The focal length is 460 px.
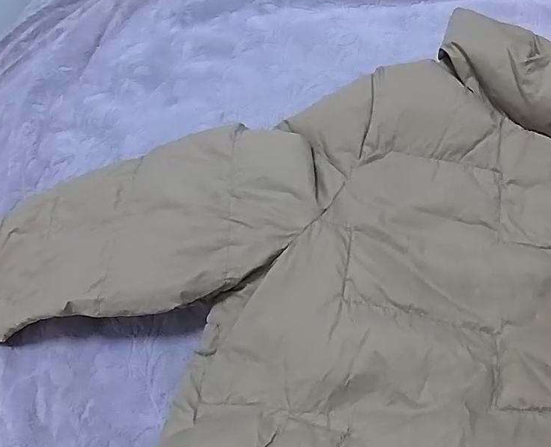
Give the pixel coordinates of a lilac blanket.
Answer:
(102,123)

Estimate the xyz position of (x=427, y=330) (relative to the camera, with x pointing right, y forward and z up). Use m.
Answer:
(0.089, 0.256, -0.063)

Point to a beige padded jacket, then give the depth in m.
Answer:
(475, 302), 0.264 m

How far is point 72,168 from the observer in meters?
0.468

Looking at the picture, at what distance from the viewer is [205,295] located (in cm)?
30.8

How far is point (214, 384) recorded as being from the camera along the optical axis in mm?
285

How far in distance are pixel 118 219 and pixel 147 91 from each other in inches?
7.90

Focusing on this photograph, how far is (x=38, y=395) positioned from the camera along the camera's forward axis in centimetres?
33.5

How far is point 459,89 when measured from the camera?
333 millimetres

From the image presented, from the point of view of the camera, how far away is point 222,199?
1.115 ft

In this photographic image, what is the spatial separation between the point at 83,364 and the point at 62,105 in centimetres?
36.1

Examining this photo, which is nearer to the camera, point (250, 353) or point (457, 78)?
point (250, 353)

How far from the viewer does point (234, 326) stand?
29.7cm

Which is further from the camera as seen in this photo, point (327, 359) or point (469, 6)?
point (469, 6)

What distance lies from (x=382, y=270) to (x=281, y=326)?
0.241 feet

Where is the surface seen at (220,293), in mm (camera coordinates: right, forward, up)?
(-39, 321, -47)

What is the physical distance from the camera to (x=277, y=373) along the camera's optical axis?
0.269 metres

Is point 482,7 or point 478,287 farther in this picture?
point 482,7

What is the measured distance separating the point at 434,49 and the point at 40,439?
19.39 inches
